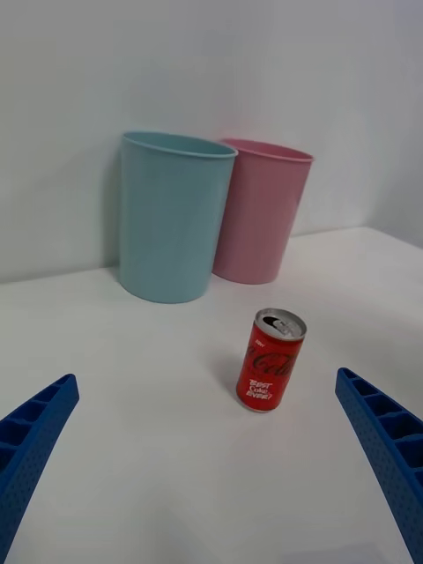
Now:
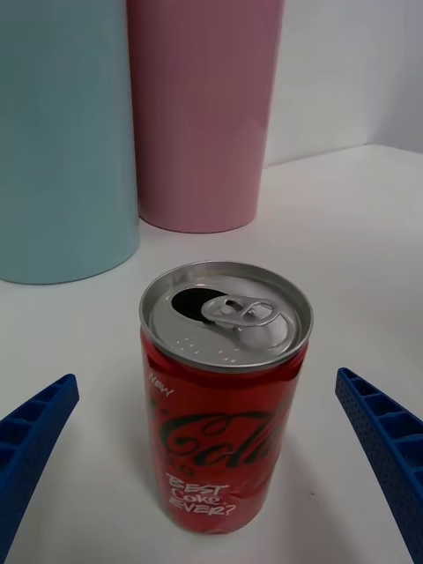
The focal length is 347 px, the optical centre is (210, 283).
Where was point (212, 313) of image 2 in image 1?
[276, 324]
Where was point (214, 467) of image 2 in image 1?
[270, 374]
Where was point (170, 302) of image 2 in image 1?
[262, 318]
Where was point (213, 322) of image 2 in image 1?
[276, 327]
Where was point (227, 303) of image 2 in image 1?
[280, 322]
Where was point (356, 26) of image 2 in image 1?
[359, 153]
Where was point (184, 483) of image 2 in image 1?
[257, 382]
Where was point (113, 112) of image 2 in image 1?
[218, 221]
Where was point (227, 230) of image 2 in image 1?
[261, 283]
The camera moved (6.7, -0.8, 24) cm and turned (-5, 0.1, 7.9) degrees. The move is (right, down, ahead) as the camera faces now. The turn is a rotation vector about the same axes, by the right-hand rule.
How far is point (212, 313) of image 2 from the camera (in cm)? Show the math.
In image 1: (276, 324)
Lens distortion: small
With the camera's turn undone = (276, 324) rotated by (5, -0.1, -7.9) degrees = (278, 284)
Shift in x = 278 − 212 = 66 px
Pixels from centre = 278 − 210 = 68 px
Depth = (focal length × move right − pixels from centre × move ahead) / shift = (347 × 6.7 − 68 × 24) / 66 = (2324.9 − 1632) / 66 = 692.9 / 66 = 10.5 cm
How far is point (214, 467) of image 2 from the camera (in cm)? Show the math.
In image 1: (270, 374)
Lens distortion: small
With the camera's turn undone = (270, 374) rotated by (5, -0.1, -7.9) degrees = (278, 334)
Shift in y = 334 − 467 = -133 px
Pixels from centre = 334 − 283 = 51 px
Depth = (focal length × move down − pixels from centre × move ahead) / shift = (347 × (-0.8) − 51 × 24) / (-133) = (-277.6 − 1224) / (-133) = -1501.6 / (-133) = 11.3 cm
